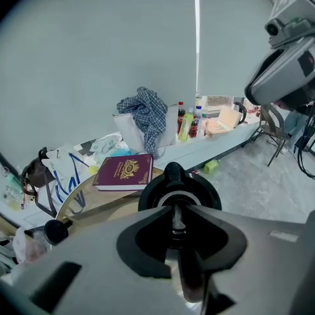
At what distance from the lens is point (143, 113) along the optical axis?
47.8cm

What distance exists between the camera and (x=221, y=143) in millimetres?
807

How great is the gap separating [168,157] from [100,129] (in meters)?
0.47

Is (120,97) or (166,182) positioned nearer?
(166,182)

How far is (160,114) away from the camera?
1.461 feet

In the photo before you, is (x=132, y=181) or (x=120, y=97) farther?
(x=120, y=97)

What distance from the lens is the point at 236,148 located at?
1.05 meters

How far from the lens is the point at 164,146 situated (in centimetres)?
62.7

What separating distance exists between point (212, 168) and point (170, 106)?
0.71 m

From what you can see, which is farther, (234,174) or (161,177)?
(234,174)

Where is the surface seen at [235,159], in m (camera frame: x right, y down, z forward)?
(0.948, 0.024, 0.965)

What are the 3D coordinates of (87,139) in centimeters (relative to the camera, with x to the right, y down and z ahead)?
(-45.8, -11.9, 58.3)

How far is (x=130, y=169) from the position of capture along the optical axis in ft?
1.25

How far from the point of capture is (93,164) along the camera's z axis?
0.58 meters

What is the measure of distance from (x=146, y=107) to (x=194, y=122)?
338 mm

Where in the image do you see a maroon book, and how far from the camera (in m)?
[125,174], 0.368 m

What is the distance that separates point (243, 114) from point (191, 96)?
1.926 feet

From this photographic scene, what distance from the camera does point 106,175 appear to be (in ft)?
1.23
